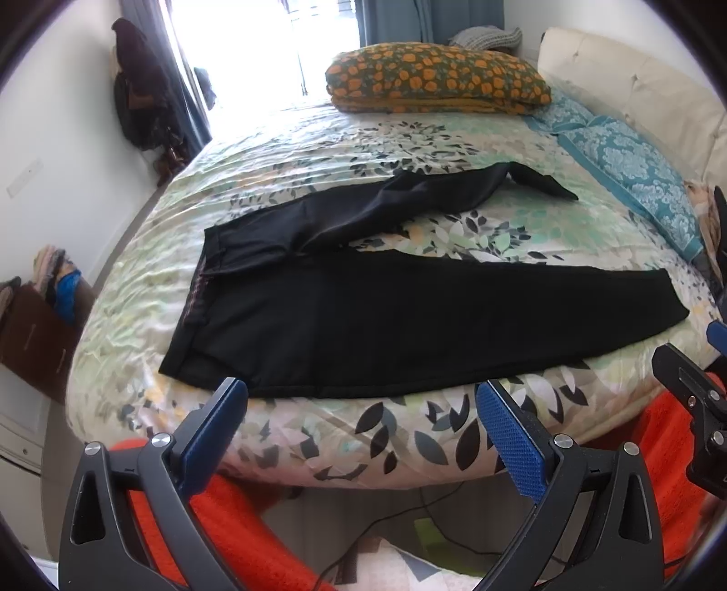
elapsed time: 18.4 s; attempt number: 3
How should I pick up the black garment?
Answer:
Pinch the fabric gently at an edge and lift it slowly so it doesn't snag or drag the bedding.
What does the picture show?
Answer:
A black garment is spread out on a bed with a leaf-print cover, with pillows and bedding around it and gripper fingers in the foreground.
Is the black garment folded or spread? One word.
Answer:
Spread
For this image, is the orange-flowered pillow near (436, 77) less than 40 centimetres away from the camera?
Answer:
no
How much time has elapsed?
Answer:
18.4 s
